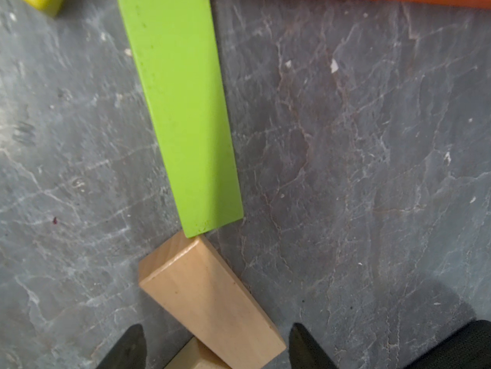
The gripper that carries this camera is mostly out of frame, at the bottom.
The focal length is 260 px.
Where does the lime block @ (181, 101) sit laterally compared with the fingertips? It comes to 1.2 centimeters to the left.
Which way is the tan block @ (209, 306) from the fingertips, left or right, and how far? Roughly 0.4 centimeters to the left.
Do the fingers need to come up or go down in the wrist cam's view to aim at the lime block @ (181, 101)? The gripper should go up.
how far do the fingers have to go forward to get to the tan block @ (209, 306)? 2.1 centimeters along the approach axis.
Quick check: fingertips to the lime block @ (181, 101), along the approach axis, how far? Around 2.3 centimeters to go.
